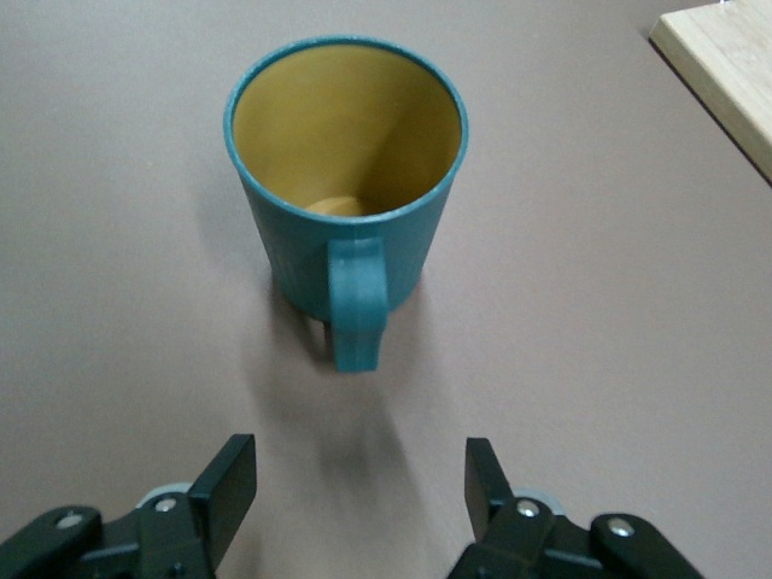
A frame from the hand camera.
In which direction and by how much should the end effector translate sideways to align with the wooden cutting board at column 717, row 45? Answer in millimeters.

236mm right

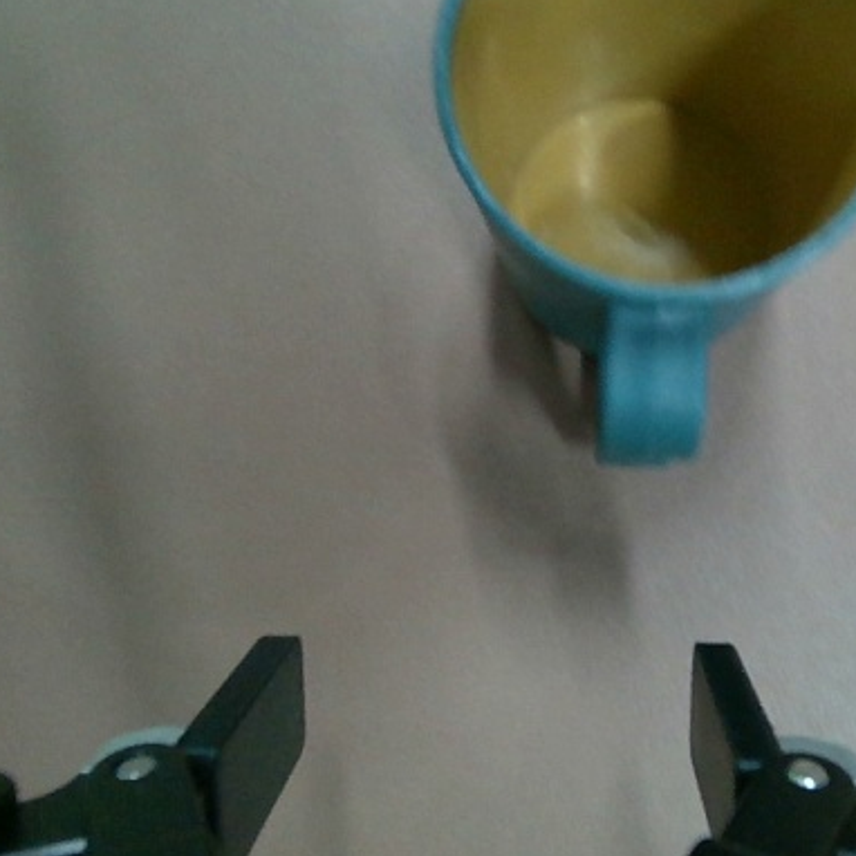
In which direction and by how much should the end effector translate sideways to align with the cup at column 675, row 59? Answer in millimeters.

41mm right

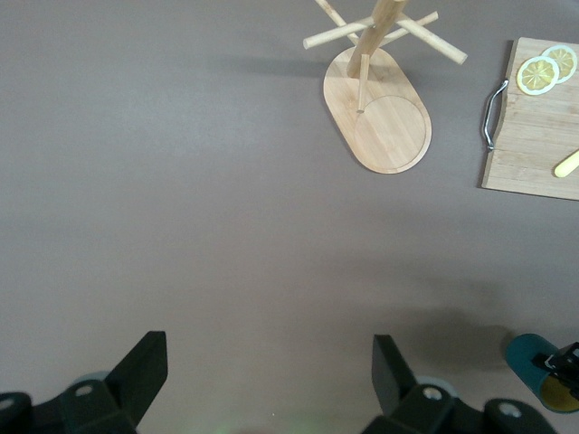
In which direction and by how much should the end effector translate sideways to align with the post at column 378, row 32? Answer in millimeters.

101mm right

